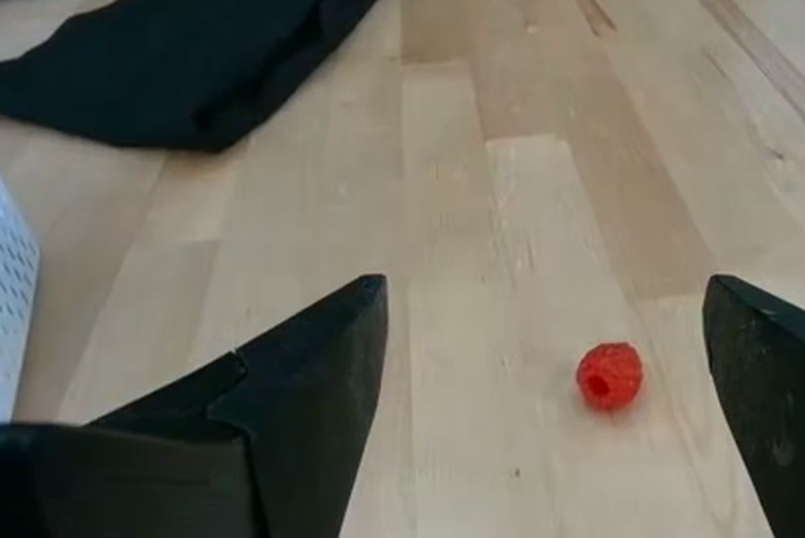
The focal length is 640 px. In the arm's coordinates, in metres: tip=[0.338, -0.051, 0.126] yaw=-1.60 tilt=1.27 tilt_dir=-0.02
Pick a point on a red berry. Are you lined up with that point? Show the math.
Red berry: at (607, 376)
Spot straight below the gripper: below the image
Gap right in the image ≈ 0.026 m
Gap up in the image ≈ 0.070 m
Image right, in the arm's axes = (cos(yaw), sin(yaw)) = (cos(-1.60), sin(-1.60)) = (-0.029, -1.000)
Image up, in the arm's axes = (-sin(yaw), cos(yaw)) = (1.000, -0.029)
Move = gap right × image right + gap up × image up = 0.026 × (-0.029, -1.000) + 0.070 × (1.000, -0.029) = (0.069, -0.028) m
Target = tip + move = (0.338, -0.051) + (0.069, -0.028) = (0.407, -0.079) m
Length of the move = √(0.069² + (-0.028)²) = 0.074 m
Lined up (within 0.02 m)? 0.074 ≥ 0.02, so no
